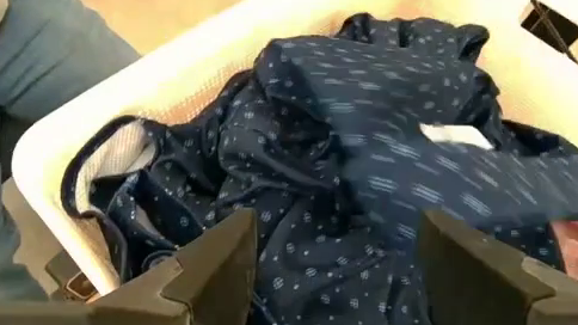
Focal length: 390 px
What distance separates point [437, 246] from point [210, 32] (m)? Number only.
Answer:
0.170
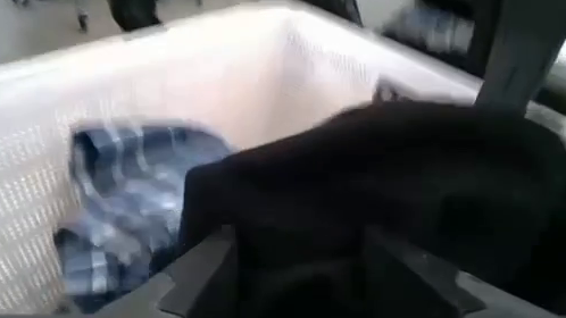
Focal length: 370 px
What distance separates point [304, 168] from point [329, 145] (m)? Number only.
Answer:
0.010
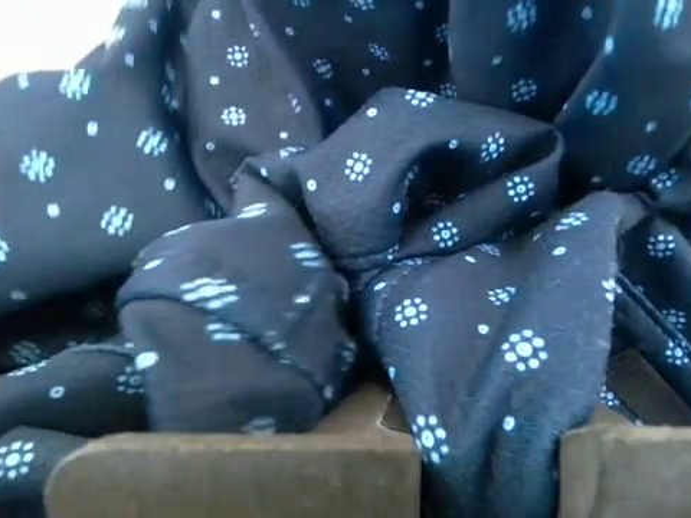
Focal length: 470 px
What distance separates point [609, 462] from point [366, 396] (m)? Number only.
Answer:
0.037
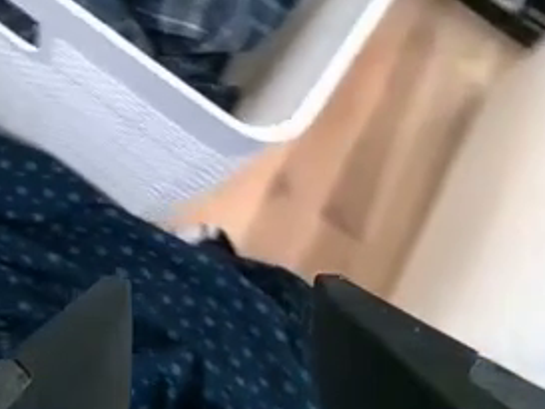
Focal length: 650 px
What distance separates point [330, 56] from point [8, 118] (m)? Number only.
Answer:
0.177
